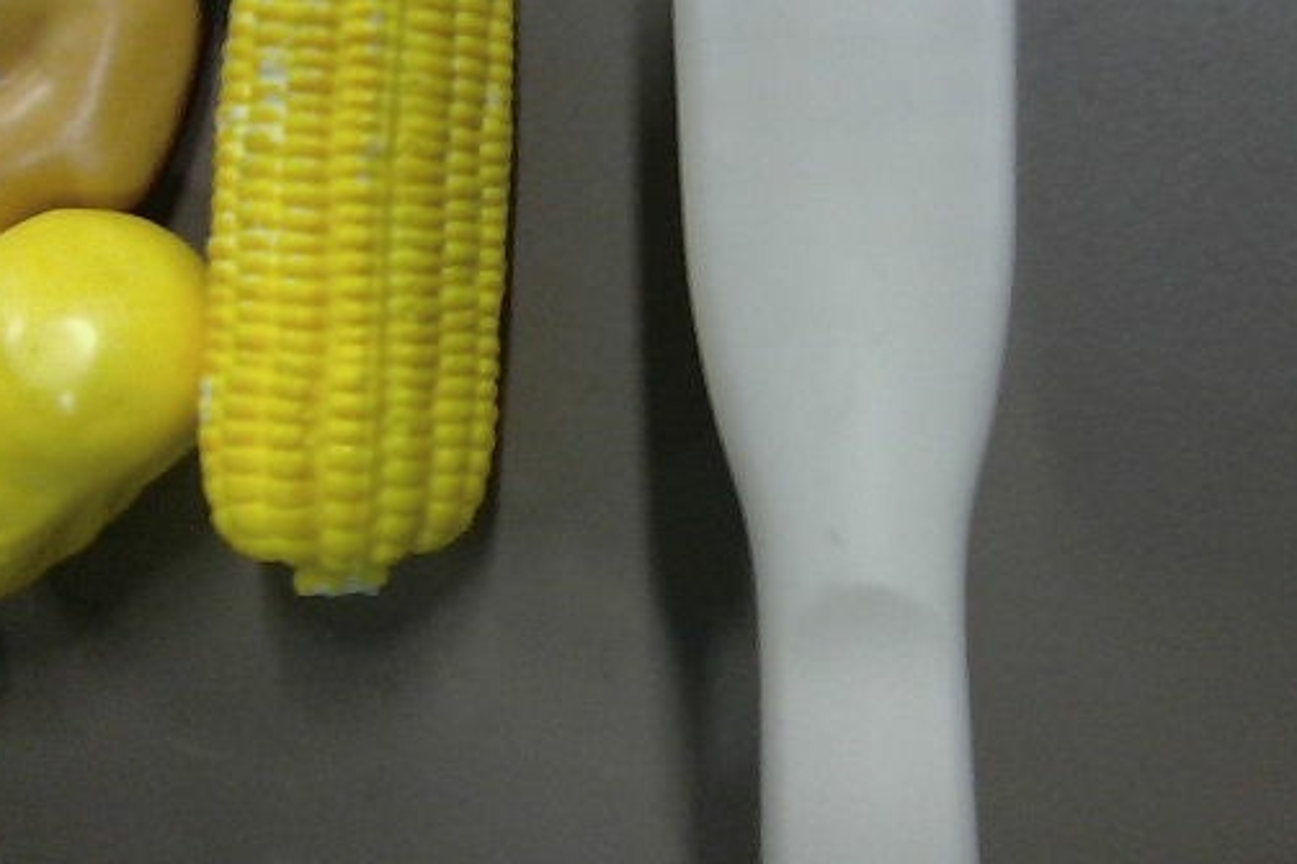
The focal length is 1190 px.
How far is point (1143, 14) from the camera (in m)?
0.219
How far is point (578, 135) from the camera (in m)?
0.236
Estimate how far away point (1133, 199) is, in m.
0.221
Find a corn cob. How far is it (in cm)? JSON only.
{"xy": [367, 76], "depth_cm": 19.6}
